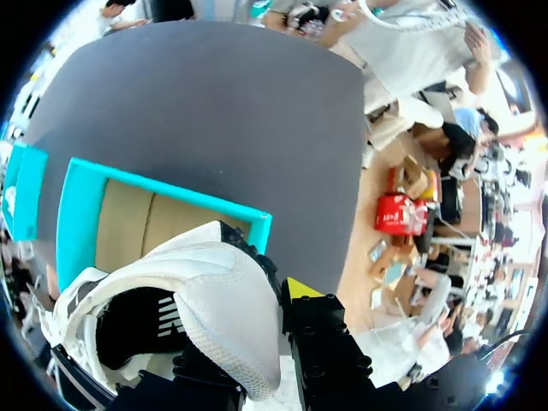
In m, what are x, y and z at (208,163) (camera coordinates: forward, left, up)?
(0.344, 0.130, 0.092)

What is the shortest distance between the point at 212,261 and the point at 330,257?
0.36 meters

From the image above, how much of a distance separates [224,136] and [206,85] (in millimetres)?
164

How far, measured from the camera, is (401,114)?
0.85 meters

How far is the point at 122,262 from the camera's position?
0.918ft

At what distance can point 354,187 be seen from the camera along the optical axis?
0.42 meters

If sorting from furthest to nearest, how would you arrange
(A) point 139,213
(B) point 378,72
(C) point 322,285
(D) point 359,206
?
(D) point 359,206 → (B) point 378,72 → (C) point 322,285 → (A) point 139,213

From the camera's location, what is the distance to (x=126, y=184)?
296mm

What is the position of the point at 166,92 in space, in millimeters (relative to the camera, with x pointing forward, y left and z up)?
(325, 265, 291)

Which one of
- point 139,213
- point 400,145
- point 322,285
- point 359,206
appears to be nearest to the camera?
point 139,213

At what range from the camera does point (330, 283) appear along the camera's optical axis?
0.39 m

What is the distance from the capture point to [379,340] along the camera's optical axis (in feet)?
4.36

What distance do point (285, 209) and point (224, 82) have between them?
0.35m

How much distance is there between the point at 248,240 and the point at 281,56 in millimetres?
525

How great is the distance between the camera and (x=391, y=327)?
4.081ft

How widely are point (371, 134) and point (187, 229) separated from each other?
4.577ft

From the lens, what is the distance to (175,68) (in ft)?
1.08

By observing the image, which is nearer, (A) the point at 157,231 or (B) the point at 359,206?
(A) the point at 157,231

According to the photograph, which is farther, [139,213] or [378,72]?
[378,72]

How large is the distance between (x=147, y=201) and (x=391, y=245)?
5.655ft

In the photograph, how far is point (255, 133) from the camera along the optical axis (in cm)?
37.0

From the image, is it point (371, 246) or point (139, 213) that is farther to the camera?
point (371, 246)

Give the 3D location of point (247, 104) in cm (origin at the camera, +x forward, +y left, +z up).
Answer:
(37.0, 5.8, 24.6)
